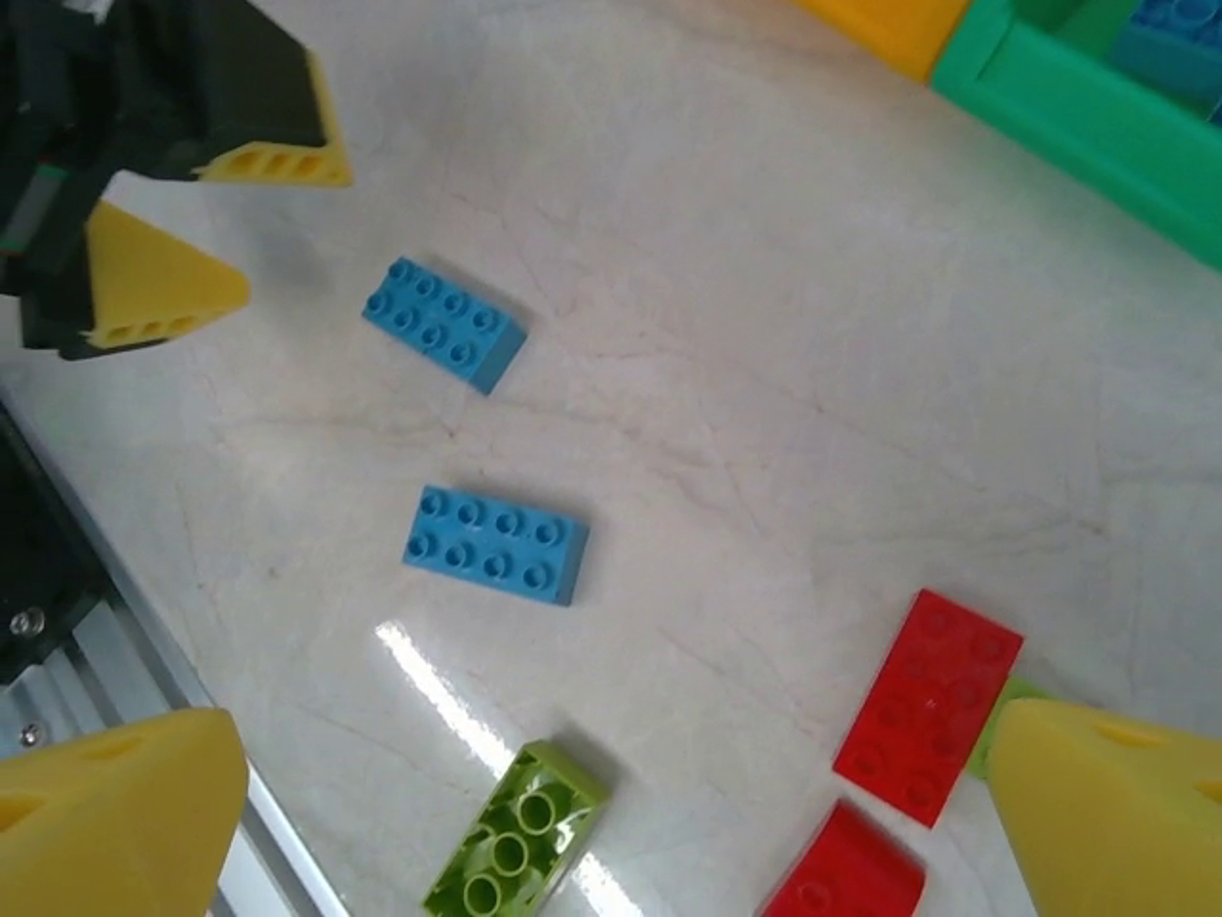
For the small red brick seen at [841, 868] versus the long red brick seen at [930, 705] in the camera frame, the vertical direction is down.
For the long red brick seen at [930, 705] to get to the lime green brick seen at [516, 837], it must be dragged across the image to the left.
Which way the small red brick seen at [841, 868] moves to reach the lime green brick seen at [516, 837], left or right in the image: left.
